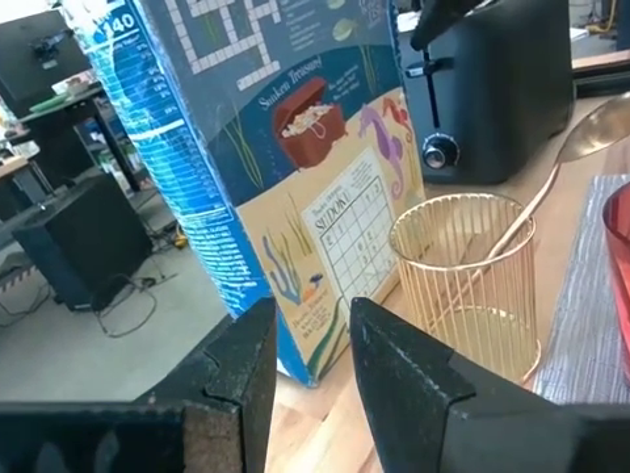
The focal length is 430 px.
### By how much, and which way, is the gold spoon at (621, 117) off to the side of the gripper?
Right by 13.9 cm.

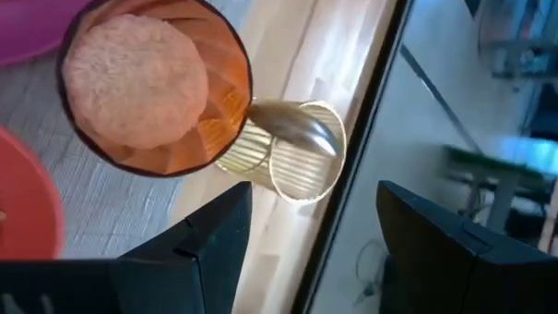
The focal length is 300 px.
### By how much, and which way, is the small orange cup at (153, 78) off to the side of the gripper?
Left by 9.1 cm.

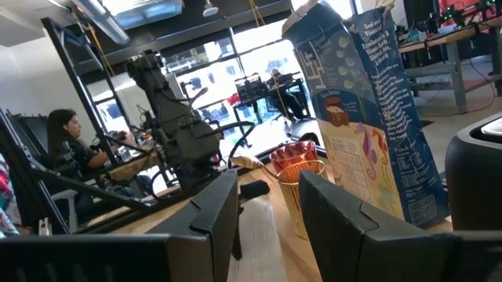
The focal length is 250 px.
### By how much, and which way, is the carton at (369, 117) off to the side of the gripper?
Right by 11.9 cm.

